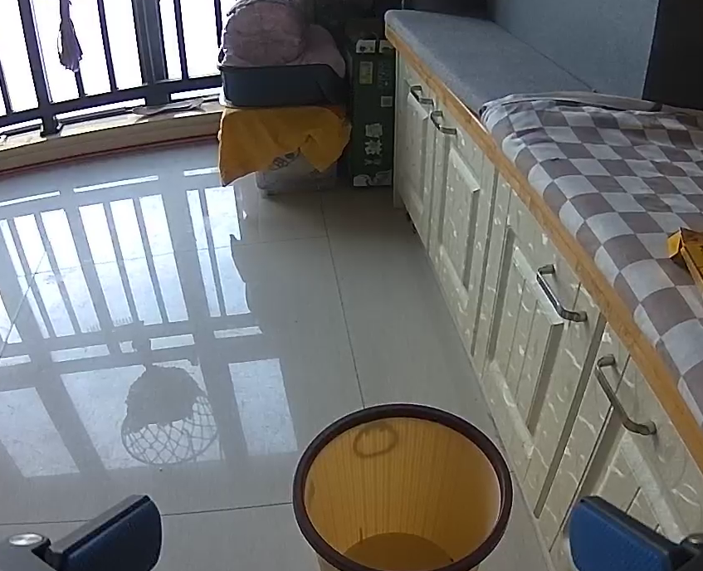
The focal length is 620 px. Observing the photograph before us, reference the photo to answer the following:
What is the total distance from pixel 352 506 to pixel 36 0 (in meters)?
1.98

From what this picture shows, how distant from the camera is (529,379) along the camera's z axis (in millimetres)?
828

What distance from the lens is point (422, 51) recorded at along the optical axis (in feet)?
3.66

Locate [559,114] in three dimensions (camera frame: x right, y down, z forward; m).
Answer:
(0.267, -0.228, 0.753)

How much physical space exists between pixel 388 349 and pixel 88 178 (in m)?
1.32

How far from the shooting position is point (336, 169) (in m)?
1.76

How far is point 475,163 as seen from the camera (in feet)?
3.24

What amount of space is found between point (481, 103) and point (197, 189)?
1.21 meters

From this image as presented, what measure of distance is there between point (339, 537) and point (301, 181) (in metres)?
1.12

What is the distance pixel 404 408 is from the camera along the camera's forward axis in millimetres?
753

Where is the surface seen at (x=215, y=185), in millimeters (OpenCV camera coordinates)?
(-417, -312, 1864)

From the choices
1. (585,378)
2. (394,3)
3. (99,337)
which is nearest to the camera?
(585,378)

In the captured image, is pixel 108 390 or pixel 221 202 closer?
pixel 108 390

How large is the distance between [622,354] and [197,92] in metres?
1.98

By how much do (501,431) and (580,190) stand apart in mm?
491

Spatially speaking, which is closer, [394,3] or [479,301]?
[479,301]

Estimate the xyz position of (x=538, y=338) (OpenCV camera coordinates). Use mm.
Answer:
(244, 66, 784)

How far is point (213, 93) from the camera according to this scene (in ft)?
7.19

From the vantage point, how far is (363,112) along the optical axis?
1651 millimetres

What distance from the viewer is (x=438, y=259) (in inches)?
50.32

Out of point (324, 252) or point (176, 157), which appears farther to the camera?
point (176, 157)

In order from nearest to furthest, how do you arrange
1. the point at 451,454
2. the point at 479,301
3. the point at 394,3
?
the point at 451,454
the point at 479,301
the point at 394,3

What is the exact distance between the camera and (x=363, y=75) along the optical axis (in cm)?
159.0
